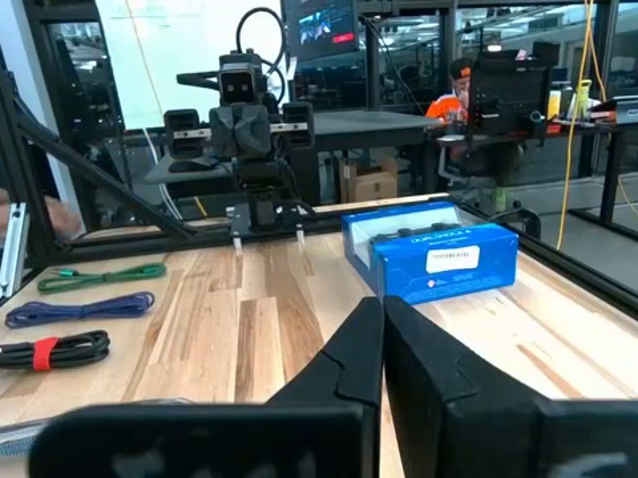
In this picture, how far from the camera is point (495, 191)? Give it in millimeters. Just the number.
3262
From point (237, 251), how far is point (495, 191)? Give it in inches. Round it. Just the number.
118
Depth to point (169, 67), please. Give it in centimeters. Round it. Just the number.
301
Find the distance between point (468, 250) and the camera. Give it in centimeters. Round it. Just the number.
49
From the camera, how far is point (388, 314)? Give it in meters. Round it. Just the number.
0.09
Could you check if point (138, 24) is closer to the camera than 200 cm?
no
